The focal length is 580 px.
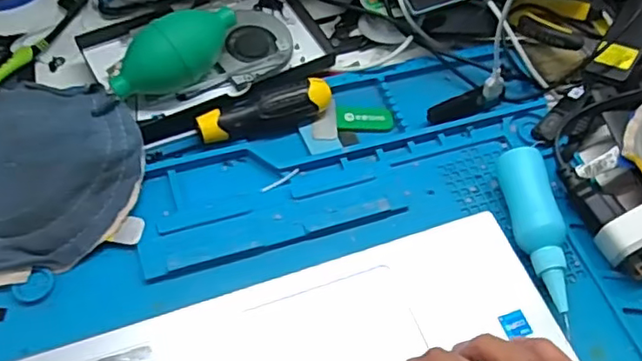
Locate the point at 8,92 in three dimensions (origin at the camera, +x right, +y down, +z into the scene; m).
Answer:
(-0.227, -0.063, 0.450)

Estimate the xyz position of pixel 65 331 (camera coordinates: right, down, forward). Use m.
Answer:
(-0.156, 0.094, 0.365)

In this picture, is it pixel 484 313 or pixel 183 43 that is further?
pixel 183 43

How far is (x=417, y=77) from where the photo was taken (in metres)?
0.498

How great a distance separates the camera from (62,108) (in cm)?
43.4

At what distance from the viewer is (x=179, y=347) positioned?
0.352 meters

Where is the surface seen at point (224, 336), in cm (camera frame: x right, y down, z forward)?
(-5.8, 9.5, 35.2)

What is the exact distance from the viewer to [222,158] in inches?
17.48

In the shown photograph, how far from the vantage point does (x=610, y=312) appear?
388mm

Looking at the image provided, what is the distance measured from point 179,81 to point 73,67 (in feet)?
0.395

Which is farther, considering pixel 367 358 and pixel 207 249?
pixel 207 249

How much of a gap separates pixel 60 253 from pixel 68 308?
36mm

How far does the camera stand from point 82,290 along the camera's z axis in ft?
1.245

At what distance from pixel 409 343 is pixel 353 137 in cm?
17.3

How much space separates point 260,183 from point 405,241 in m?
0.114

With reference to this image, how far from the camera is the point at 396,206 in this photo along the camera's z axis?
1.390 feet

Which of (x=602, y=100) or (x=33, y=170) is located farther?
(x=602, y=100)

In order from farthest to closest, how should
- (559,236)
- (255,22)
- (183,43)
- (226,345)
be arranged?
1. (255,22)
2. (183,43)
3. (559,236)
4. (226,345)

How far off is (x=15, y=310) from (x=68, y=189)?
8.4cm

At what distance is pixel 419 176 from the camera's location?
446mm

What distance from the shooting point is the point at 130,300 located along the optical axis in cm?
37.5

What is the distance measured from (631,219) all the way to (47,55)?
463 mm

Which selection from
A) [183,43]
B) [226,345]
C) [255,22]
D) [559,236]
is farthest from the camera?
[255,22]
